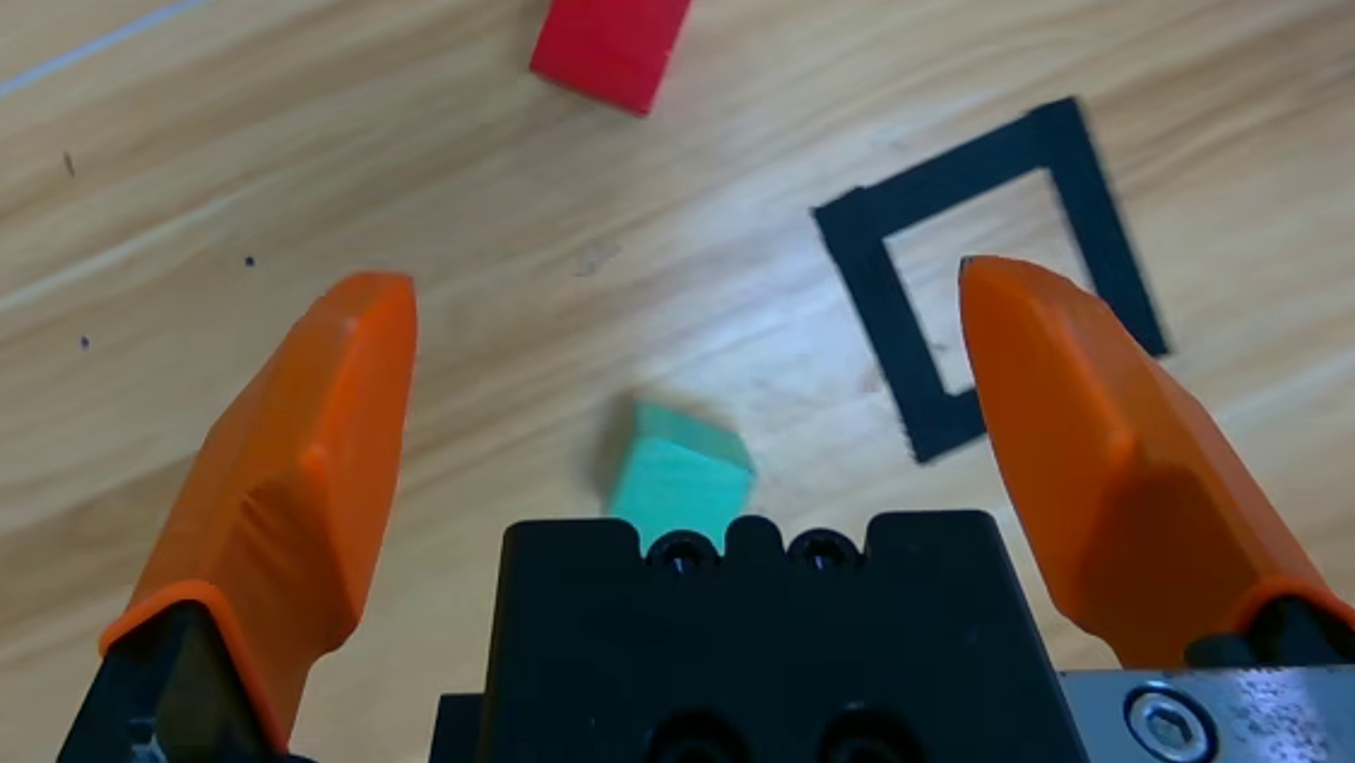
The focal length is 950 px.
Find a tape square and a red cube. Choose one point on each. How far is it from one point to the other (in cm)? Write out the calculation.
Tape square: at (961, 172), depth ≈ 33.5 cm
Red cube: at (607, 30), depth ≈ 28.8 cm
Gap in the image plane ≈ 13.0 cm
Depth gap = 33.5 - 28.8 = 4.7 cm
Straight-line distance = √(gap in the image plane² + depth gap²) = √(13.0² + 4.7²) = 13.8 cm
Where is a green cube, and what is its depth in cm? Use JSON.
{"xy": [677, 470], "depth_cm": 30.2}
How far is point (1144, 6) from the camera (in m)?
0.329
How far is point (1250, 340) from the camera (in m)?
0.343
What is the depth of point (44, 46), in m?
0.325
